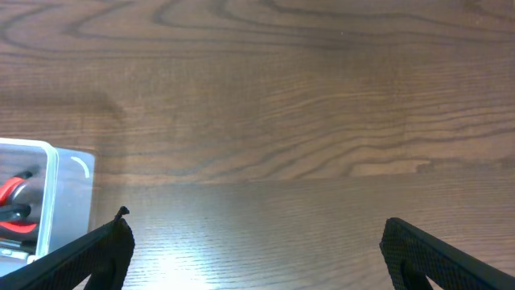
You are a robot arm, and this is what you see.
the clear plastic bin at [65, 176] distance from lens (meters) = 0.39
